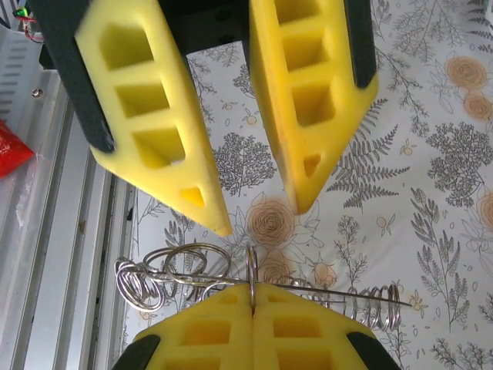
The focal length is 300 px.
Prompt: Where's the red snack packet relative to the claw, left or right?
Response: left

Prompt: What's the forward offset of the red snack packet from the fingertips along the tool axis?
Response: 171 mm

